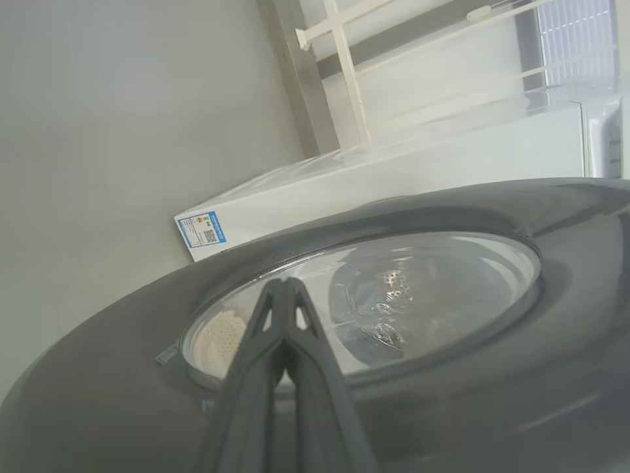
<question>depth from camera for the spot at pixel (572,39)
Measure in m. Roughly is fine. Just the number.</question>
<answer>1.02</answer>
<question>What's the range from the camera to the spot at pixel (56,237), in m? Roughly is fine. Just the number.</question>
<answer>0.47</answer>
<question>camera to the spot at pixel (8,113) distance pls
Measure in m. Roughly is fine. Just the number.</question>
<answer>0.44</answer>
<question>What's the range from the camera to the spot at pixel (491,159), in m? Roughly is fine. Just the number.</question>
<answer>0.39</answer>
<question>How far into the scene is the spot at pixel (30,139), counting from the camera, in m? Roughly is fine. Just the number.</question>
<answer>0.46</answer>
